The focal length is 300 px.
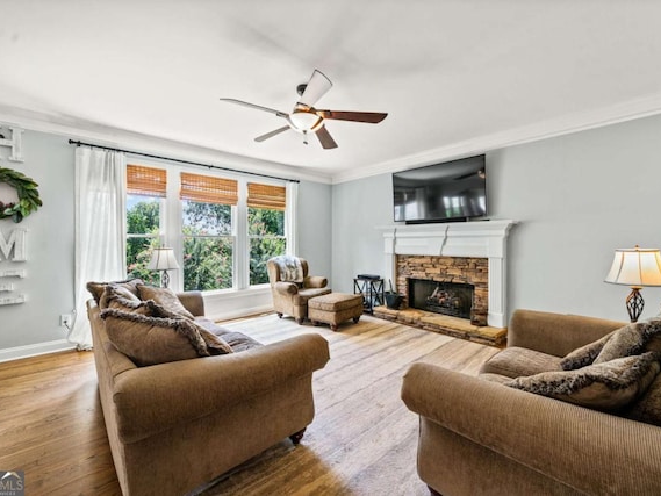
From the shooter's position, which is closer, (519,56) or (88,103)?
(519,56)

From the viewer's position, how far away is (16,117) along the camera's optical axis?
9.84 feet

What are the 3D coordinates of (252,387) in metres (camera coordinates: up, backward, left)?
(-0.67, -1.41, 0.38)

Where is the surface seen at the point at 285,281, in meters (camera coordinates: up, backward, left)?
(-0.55, -4.79, 0.75)

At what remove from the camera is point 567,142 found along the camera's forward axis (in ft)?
11.3

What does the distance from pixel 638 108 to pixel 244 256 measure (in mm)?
5080

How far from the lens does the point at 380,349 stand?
3.43 meters

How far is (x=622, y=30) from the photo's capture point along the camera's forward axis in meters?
2.01

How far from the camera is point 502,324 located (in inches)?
151

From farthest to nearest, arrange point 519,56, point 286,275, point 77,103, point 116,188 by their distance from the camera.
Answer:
1. point 286,275
2. point 116,188
3. point 77,103
4. point 519,56

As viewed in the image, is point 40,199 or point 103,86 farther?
point 40,199

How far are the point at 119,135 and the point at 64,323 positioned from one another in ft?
7.62

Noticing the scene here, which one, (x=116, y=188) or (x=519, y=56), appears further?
(x=116, y=188)

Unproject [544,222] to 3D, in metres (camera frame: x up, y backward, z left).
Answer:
(0.30, -3.60, -2.53)

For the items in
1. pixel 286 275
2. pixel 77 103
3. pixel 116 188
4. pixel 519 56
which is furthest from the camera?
pixel 286 275

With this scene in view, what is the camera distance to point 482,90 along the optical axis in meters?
2.74

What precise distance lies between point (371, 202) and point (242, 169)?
7.67ft

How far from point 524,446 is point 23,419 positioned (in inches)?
118

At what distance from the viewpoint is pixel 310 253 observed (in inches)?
228

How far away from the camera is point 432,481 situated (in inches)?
53.0

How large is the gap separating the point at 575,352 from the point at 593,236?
8.30 ft

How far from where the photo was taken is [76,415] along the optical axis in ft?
6.81

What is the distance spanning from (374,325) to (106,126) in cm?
433
